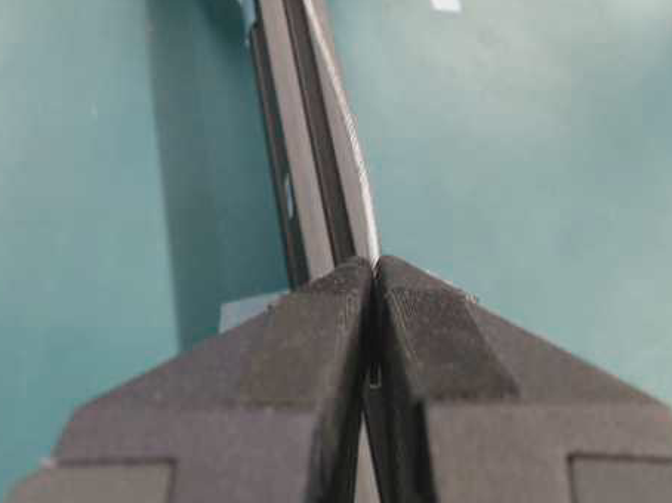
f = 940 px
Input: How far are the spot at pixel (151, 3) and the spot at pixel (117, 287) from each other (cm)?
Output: About 10.5 centimetres
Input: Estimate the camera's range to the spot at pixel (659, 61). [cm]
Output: About 34.9 centimetres
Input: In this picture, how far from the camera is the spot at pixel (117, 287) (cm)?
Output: About 25.1 centimetres
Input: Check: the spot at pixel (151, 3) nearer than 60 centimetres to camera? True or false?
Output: True
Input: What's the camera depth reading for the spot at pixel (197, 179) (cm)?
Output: About 27.4 centimetres
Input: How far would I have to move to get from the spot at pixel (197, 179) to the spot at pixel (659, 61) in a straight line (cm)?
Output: About 18.4 centimetres
